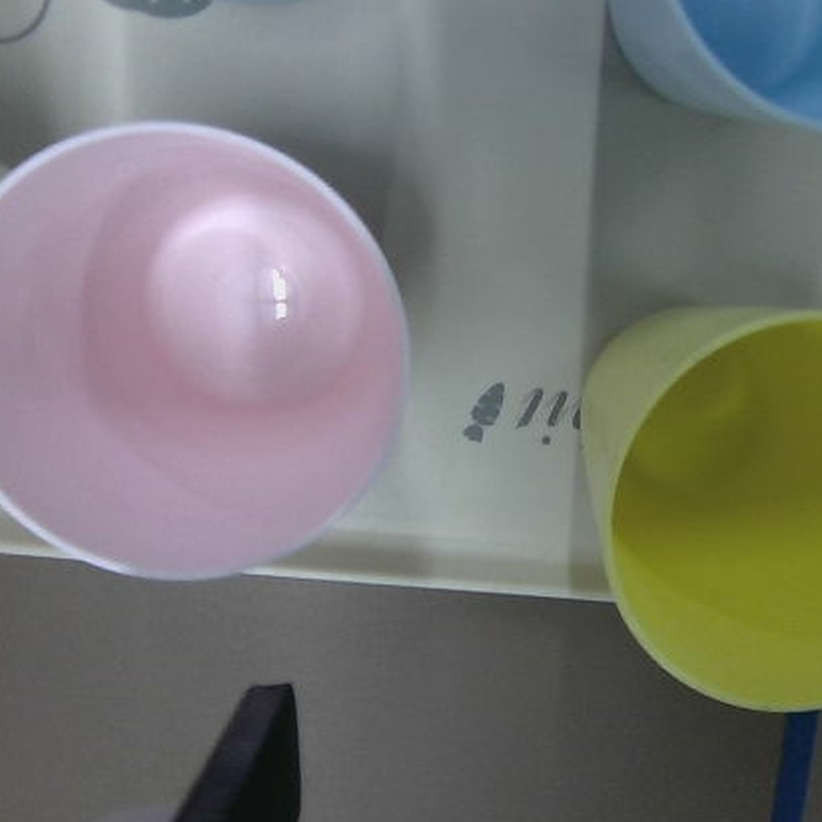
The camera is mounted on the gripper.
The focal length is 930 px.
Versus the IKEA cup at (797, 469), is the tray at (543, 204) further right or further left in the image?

left

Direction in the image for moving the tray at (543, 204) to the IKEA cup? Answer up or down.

down

